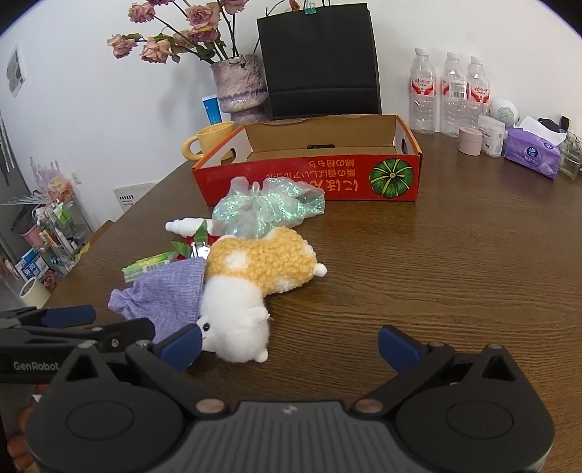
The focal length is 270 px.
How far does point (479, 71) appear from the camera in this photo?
15.57 inches

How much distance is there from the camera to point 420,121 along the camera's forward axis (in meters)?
0.550

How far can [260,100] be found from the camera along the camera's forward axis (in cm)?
59.8

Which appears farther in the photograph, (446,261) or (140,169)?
(140,169)

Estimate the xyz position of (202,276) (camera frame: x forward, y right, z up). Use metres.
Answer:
(0.221, -0.075, -0.011)

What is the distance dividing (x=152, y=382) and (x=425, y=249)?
0.285 metres

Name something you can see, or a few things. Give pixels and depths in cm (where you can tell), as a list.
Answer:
- plush toy (255, 280): 22.4 cm
- purple tissue pack (533, 153)

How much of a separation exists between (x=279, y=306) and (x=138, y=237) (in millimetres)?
301

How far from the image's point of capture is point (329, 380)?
19.0 cm

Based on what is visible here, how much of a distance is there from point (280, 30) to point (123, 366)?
65.3 centimetres

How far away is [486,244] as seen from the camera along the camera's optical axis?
261 millimetres

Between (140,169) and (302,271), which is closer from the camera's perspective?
(302,271)

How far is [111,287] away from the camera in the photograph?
0.316 m

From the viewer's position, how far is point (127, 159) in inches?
38.99

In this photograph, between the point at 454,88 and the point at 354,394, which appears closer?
the point at 354,394

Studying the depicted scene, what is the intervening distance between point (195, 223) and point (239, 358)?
0.207m

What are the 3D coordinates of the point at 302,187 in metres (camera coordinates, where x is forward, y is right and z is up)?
(0.330, 0.014, 0.094)

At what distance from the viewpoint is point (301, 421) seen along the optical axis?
5.1 centimetres
